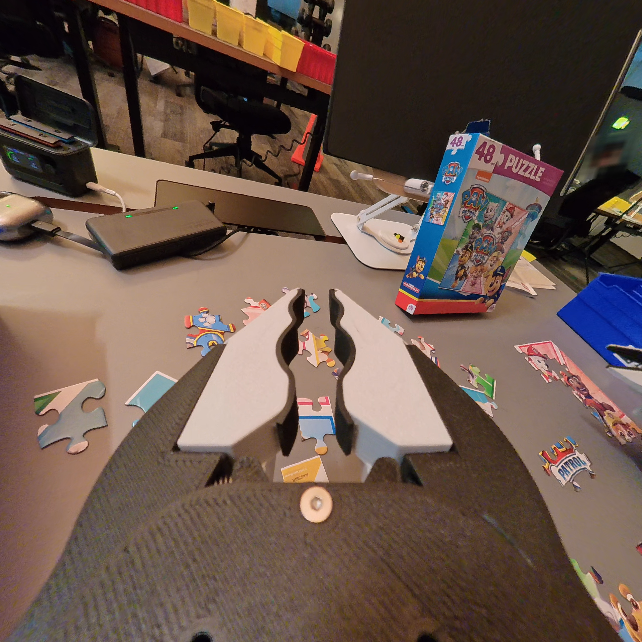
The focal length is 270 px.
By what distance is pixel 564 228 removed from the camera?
7.218 ft

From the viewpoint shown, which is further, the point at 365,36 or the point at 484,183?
the point at 484,183

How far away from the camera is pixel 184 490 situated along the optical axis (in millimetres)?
56

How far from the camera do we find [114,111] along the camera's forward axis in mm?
2122

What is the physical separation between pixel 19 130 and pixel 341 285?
0.387m

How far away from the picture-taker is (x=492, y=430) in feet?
0.223

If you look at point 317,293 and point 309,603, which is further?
point 317,293

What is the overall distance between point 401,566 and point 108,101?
3335 mm

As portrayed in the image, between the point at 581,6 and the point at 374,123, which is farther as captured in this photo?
the point at 581,6

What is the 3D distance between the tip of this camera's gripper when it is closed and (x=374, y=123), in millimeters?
253

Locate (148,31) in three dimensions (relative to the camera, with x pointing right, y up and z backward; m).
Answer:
(-0.686, 1.152, -1.072)

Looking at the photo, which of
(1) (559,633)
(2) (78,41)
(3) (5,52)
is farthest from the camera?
(2) (78,41)

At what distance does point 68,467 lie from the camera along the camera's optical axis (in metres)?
0.165

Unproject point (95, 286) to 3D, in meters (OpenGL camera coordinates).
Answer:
(-0.211, 0.033, -0.253)

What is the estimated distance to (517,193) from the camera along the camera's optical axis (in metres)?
0.343

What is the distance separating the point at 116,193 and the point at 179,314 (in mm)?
204

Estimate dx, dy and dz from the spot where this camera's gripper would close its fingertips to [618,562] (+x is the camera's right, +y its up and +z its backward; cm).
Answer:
(26.9, -23.3, -9.1)

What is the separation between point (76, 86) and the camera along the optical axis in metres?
2.172

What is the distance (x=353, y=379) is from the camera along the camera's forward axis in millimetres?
82

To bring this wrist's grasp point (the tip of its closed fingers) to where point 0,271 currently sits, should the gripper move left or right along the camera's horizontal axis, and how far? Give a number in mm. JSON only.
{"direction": "left", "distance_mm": 275}

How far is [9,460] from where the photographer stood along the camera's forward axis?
15.8cm

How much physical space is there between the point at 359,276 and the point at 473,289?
167mm

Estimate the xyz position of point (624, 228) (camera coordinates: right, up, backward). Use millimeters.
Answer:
(3700, 1122, -3281)

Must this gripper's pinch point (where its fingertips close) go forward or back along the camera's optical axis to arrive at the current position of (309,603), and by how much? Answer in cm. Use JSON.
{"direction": "back", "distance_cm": 11.3}

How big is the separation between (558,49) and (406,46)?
0.751 feet

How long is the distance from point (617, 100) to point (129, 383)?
278.02 inches

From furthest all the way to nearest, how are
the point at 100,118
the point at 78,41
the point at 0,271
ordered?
1. the point at 100,118
2. the point at 78,41
3. the point at 0,271
